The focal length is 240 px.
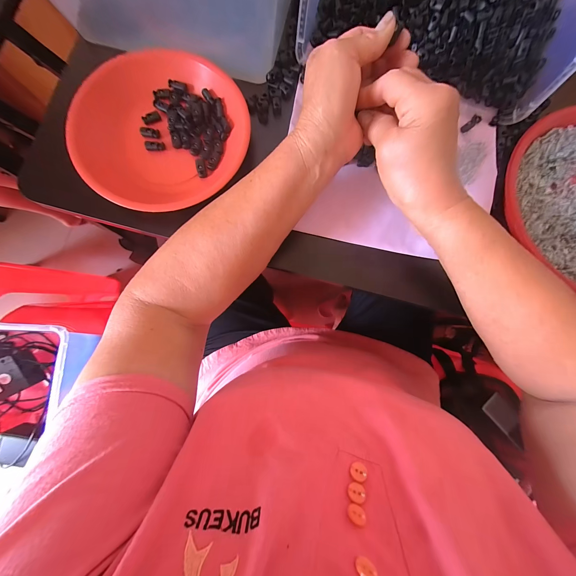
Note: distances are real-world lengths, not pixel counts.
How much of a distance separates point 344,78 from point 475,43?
0.237 m

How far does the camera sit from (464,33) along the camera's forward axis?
29.0 cm

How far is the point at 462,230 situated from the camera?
0.657ft

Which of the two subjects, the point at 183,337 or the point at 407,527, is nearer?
the point at 407,527

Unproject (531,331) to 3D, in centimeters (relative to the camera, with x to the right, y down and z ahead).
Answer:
(20.8, 3.8, 20.8)

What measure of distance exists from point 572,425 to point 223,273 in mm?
320

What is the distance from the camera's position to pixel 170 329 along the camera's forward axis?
223 millimetres

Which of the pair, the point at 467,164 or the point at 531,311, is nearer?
the point at 531,311

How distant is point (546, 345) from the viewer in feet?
0.673

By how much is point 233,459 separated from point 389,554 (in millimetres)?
107

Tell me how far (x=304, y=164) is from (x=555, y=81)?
0.305 meters

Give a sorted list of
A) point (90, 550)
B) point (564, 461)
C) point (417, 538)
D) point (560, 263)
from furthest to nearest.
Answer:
point (560, 263) > point (564, 461) > point (417, 538) > point (90, 550)

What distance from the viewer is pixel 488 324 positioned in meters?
0.232

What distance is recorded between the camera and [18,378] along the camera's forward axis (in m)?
0.471

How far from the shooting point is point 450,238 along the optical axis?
20.7 cm

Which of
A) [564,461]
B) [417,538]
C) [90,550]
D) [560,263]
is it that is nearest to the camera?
[90,550]

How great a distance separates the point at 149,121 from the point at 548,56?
466 millimetres

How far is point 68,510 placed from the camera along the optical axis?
12.2cm

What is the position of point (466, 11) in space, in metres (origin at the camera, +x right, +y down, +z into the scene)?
(0.207, -0.320, 0.283)

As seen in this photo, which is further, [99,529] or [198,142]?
[198,142]

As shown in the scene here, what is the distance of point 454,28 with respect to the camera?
0.954 ft

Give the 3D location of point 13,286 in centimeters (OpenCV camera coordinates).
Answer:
(-73.3, -0.3, 65.3)

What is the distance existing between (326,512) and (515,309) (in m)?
0.219
